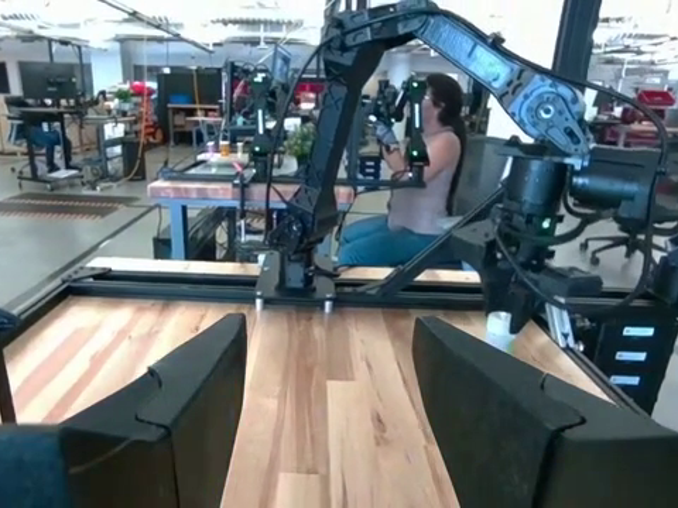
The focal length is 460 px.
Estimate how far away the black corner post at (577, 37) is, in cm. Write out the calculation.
Real span ≈ 4.1 cm
Edges: (558, 34), (592, 40)
Span in pixels = √((592 - 558)² + (40 - 34)²) = 35 px
Distance from the camera = focal length · real span / span in pixels = 460 · 4.1 / 35 = 53.9 cm
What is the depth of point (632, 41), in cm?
406.0
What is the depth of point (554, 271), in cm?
52.3
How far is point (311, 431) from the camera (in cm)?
44.9
